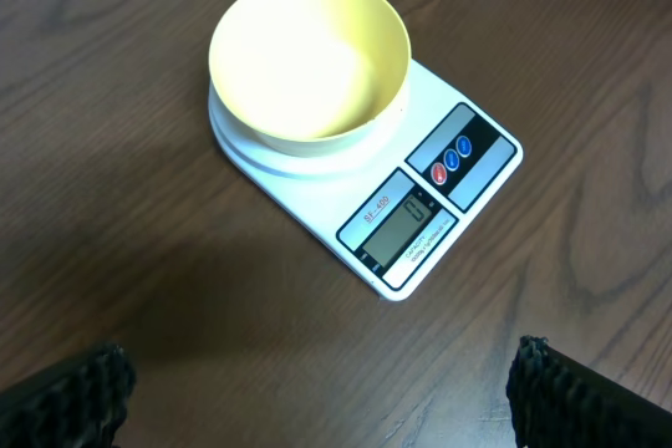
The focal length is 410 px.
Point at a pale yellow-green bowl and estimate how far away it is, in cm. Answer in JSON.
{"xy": [310, 62], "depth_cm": 28.2}
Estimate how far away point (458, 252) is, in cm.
28.2
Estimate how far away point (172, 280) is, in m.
0.276
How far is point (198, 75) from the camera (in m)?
0.331
